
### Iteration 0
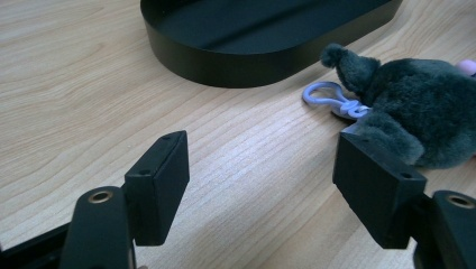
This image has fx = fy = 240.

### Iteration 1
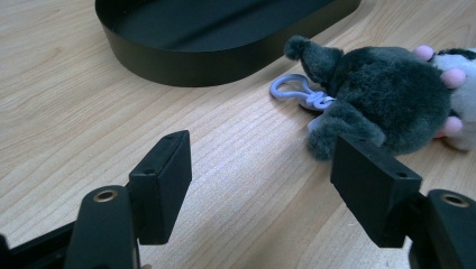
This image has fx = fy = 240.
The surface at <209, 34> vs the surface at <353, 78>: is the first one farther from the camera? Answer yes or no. yes
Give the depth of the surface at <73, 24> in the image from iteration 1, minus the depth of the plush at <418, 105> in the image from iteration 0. 9.9 cm
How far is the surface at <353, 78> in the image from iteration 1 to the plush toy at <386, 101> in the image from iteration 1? 2.2 cm
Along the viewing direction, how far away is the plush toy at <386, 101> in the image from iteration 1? 12.3 cm
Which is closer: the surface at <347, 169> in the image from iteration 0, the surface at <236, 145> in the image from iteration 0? the surface at <347, 169> in the image from iteration 0
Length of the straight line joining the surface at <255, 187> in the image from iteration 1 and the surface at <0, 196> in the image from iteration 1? 13.4 cm
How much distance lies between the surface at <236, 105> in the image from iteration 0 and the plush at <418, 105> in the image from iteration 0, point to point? 10.7 cm
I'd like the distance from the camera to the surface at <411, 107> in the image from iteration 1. 12.2 cm
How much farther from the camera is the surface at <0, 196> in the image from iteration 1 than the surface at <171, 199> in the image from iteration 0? 4.7 cm
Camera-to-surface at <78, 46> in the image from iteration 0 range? 20.9 cm
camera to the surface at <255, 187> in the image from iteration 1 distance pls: 13.6 cm
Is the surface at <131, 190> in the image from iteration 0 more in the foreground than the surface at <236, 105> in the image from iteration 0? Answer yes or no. yes
